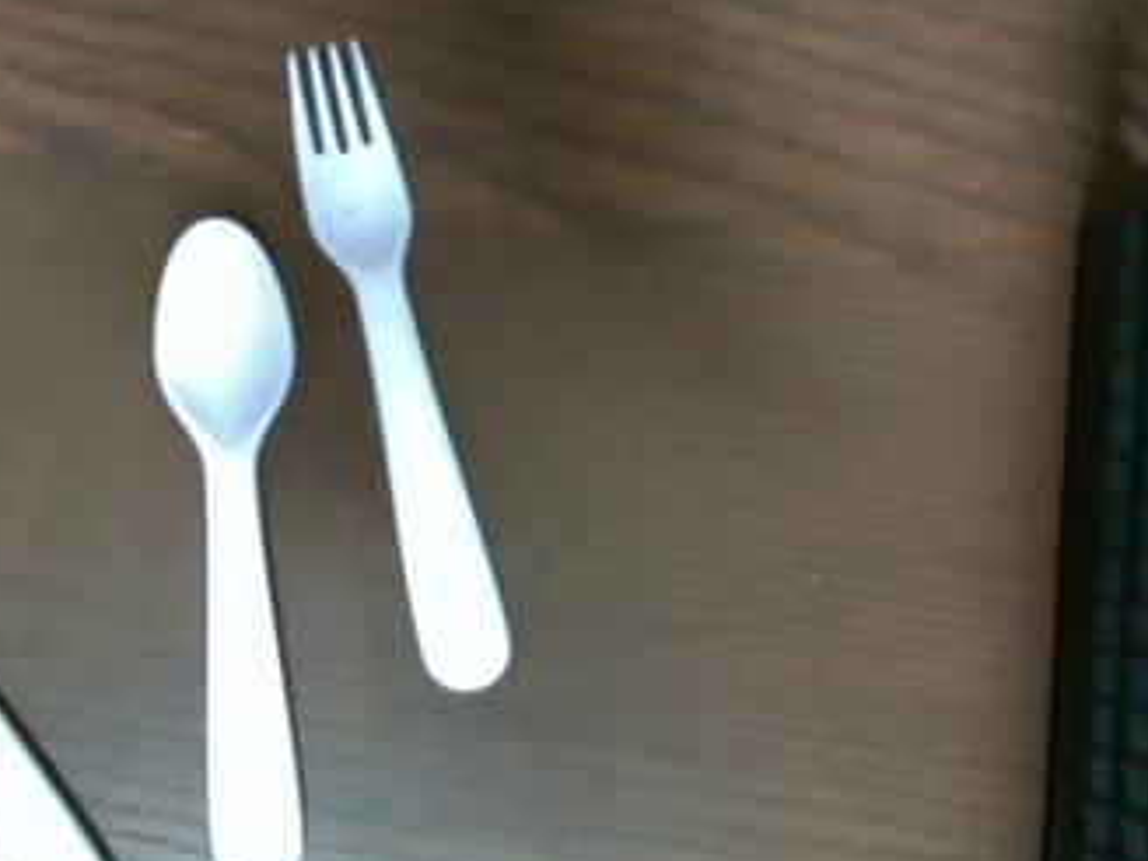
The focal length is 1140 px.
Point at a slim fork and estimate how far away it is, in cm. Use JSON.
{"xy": [344, 141], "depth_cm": 28.2}
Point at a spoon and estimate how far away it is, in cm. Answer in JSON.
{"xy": [218, 316], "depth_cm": 27.4}
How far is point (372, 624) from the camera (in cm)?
28.4
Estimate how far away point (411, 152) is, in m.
0.29
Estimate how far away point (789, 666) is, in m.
0.29
